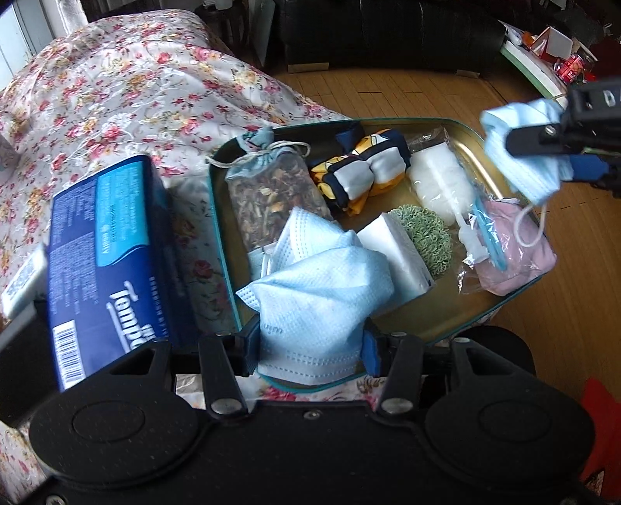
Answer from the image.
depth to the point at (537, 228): 8.3 inches
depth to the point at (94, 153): 9.9 inches
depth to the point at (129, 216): 6.3 inches
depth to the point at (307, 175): 8.6 inches
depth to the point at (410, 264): 6.3 inches
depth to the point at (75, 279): 5.4 inches
